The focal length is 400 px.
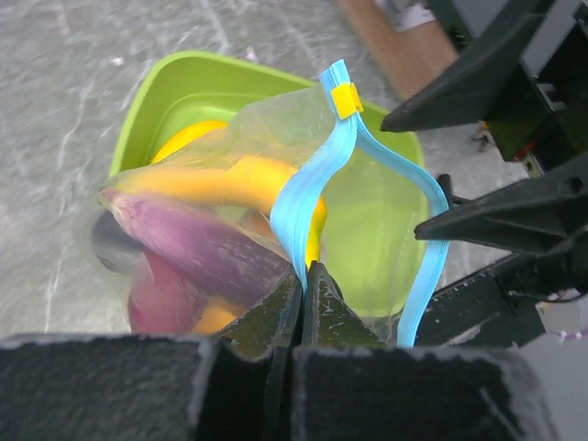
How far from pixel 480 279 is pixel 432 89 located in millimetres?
431

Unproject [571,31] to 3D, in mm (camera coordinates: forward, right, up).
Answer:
(204, 152, 104)

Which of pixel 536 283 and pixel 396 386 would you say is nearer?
pixel 396 386

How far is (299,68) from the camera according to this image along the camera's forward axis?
603mm

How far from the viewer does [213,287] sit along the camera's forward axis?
0.20 meters

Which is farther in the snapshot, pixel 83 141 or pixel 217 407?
pixel 83 141

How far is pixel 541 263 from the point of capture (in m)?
0.59

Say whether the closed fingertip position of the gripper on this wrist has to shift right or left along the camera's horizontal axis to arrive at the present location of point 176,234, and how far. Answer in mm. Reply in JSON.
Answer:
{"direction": "left", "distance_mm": 67}

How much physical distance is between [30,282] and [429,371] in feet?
1.60

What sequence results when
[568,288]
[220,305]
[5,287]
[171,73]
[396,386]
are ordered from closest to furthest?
1. [396,386]
2. [220,305]
3. [5,287]
4. [171,73]
5. [568,288]

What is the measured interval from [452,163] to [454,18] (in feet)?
0.97

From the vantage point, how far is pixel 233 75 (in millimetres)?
497

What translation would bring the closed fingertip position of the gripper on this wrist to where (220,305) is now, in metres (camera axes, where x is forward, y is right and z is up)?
(0.048, -0.042, -0.023)

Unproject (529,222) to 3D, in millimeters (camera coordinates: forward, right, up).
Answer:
(202, 127, -1)

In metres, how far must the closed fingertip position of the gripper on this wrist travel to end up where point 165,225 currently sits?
0.10

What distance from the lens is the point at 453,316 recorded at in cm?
55.0

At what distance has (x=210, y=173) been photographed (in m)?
0.22

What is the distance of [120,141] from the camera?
0.41m

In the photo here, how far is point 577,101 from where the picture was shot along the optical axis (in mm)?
193

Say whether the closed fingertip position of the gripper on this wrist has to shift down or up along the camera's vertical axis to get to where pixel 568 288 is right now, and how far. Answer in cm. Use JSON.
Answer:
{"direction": "down", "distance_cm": 8.5}

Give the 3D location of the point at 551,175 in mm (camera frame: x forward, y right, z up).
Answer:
(179, 123, 21)

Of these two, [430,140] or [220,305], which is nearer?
[220,305]

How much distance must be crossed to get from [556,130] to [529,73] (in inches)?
1.48

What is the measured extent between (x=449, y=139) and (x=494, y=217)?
49.5 centimetres

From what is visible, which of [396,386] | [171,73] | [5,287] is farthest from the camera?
[171,73]

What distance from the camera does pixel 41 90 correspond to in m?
0.49

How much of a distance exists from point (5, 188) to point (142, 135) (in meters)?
0.15
